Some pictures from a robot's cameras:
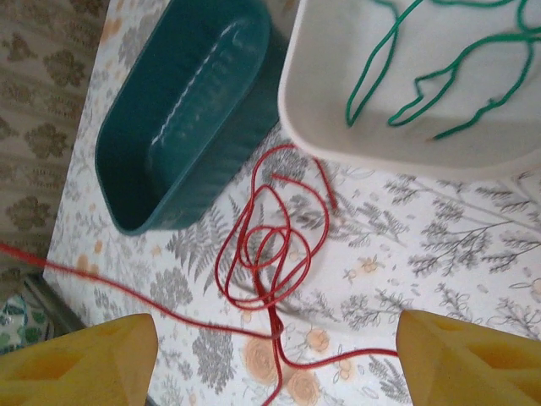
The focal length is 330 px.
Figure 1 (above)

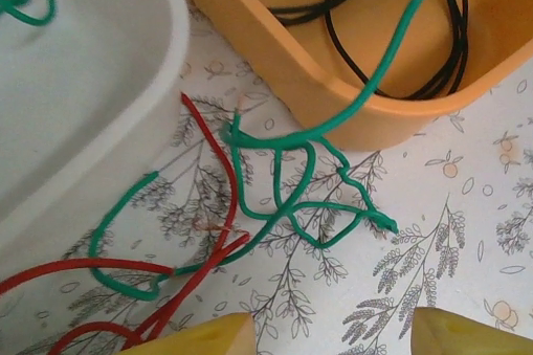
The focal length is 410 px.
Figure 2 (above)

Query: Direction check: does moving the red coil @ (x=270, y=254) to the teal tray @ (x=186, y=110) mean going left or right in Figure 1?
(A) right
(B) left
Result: (B)
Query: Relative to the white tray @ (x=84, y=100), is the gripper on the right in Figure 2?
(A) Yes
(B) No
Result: (A)
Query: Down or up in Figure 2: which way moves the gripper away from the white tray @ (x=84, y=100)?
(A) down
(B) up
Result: (A)
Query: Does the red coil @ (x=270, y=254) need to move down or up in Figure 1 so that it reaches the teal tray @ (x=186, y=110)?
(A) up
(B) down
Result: (A)
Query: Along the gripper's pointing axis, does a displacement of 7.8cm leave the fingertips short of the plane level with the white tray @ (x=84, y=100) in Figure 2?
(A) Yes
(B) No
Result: (A)
